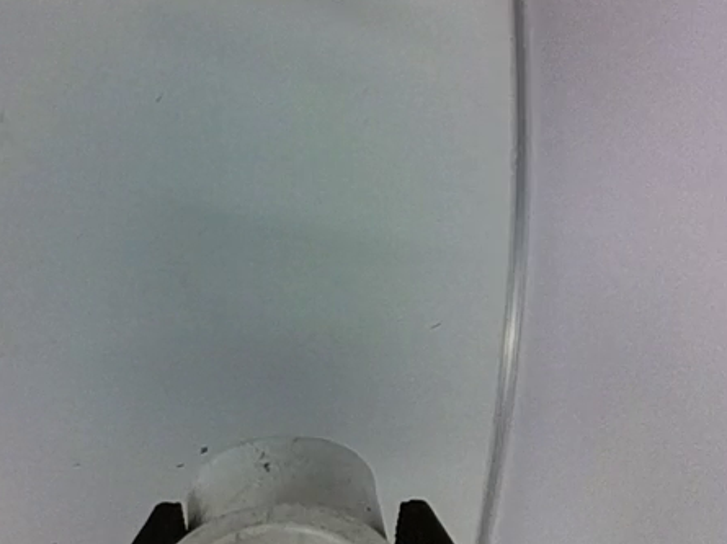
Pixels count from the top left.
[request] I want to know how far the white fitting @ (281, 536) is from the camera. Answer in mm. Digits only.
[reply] 73
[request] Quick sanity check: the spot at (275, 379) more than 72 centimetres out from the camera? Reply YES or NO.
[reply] NO
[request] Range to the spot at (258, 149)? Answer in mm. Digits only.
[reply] 376
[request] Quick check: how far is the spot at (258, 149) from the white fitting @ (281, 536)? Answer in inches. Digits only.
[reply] 13.1
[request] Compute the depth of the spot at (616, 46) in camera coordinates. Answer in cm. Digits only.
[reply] 51.5
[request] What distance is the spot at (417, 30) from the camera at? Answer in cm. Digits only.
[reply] 47.1
